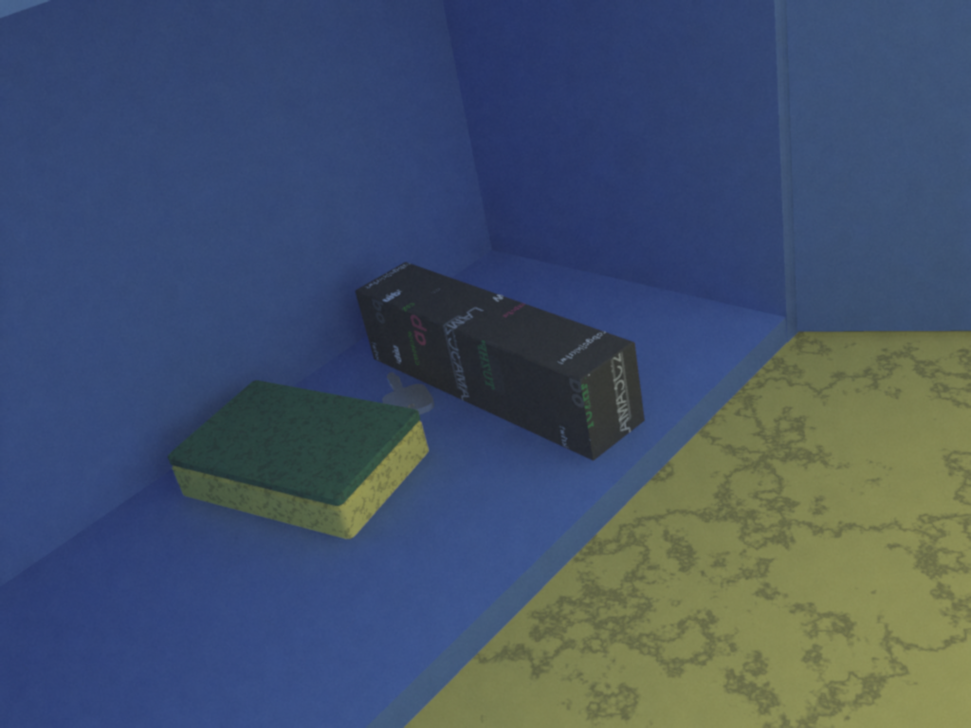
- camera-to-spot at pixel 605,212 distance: 654 millimeters
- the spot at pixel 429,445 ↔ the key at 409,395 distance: 45 millimeters
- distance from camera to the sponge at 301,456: 527 millimeters
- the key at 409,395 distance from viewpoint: 599 millimeters
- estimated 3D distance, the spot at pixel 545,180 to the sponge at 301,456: 250 millimeters
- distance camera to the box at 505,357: 538 millimeters
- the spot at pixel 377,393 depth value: 614 millimeters
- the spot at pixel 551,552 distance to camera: 483 millimeters
